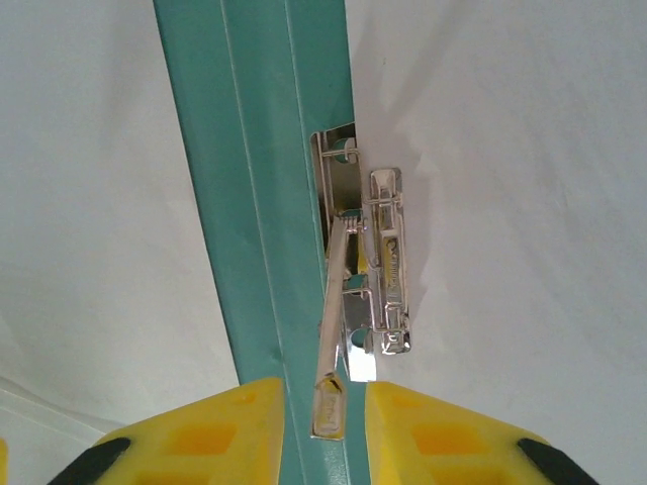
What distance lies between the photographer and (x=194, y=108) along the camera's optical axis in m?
0.133

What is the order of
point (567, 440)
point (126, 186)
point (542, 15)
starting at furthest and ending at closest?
point (567, 440)
point (126, 186)
point (542, 15)

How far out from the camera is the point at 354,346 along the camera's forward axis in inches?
6.02

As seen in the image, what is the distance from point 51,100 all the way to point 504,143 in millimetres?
154

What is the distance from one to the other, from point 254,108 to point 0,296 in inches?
4.99

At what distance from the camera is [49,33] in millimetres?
128

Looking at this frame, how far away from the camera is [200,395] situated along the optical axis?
0.167m

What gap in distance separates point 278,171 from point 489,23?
81mm

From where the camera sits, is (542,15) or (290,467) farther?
(290,467)

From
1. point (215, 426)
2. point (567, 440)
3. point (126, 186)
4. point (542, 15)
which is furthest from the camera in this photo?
point (567, 440)

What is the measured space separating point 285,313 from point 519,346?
92mm

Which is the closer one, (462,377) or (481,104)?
(481,104)

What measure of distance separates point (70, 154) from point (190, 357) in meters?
0.088

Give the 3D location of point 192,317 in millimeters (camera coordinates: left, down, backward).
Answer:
(51, 28, -156)

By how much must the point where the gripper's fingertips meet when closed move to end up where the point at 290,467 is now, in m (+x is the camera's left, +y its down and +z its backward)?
(0.015, 0.063, -0.083)

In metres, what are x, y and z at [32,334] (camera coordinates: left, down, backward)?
(0.119, 0.037, -0.162)

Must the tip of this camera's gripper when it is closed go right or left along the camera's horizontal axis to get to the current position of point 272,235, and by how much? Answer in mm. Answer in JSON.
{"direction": "left", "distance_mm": 19}

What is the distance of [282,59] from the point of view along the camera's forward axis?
12.7 centimetres

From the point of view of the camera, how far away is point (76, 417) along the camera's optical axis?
0.568 feet

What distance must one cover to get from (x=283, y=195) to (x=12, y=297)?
0.117 metres

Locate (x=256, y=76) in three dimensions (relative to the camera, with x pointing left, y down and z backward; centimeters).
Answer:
(2.2, -5.5, -12.9)

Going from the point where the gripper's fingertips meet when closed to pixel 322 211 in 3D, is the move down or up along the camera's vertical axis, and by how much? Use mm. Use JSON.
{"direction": "up", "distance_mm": 48}

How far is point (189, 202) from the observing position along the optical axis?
0.467ft

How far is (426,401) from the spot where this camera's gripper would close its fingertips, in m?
0.026

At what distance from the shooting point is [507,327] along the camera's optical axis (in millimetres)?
152

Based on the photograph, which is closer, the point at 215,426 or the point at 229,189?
the point at 215,426

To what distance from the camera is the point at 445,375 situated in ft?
0.520
